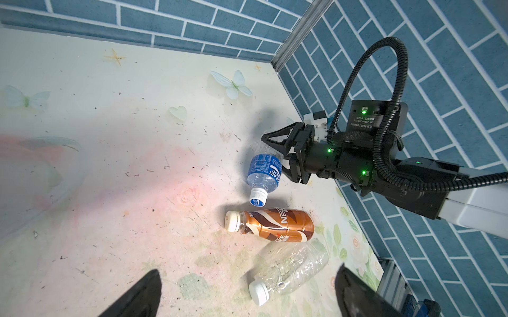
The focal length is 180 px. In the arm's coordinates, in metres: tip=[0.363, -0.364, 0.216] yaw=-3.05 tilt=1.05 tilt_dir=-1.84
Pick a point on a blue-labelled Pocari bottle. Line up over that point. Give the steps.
Blue-labelled Pocari bottle: pixel (265, 170)
Going straight down, the gripper lands at: (167, 275)
Error right in the image ≈ 0.128 m
Error up in the image ≈ 0.160 m
Image right, in the arm's axes = (cos(yaw), sin(yaw)) = (cos(-3.05), sin(-3.05)) = (-0.996, -0.091)
Image up, in the arm's axes = (-sin(yaw), cos(yaw)) = (0.091, -0.996)
Move = error right * image right + error up * image up = 0.128 * (-0.996, -0.091) + 0.160 * (0.091, -0.996) = (-0.113, -0.171) m
Target = tip + move = (0.363, -0.364) + (-0.113, -0.171) = (0.250, -0.535) m
Distance to move = sqrt((-0.113)^2 + (-0.171)^2) = 0.205 m
Lined up already (within 0.02 m)? 0.205 >= 0.02, so no
